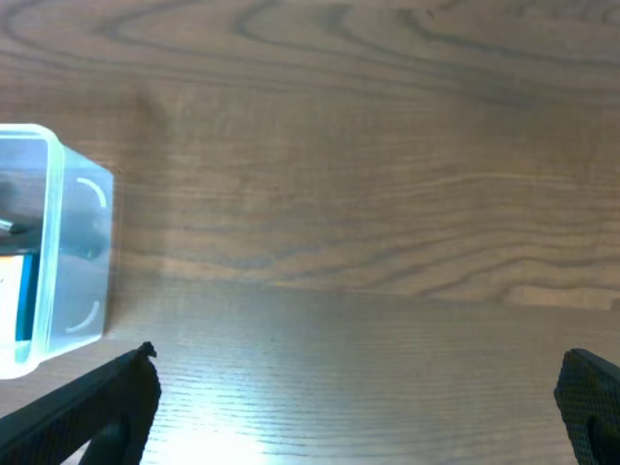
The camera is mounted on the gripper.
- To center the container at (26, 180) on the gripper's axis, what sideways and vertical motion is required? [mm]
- Shift 318 mm to the left and 51 mm down.
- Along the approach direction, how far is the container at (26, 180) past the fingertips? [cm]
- Looks like 31.0 cm.
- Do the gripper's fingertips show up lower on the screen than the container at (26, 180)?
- Yes.
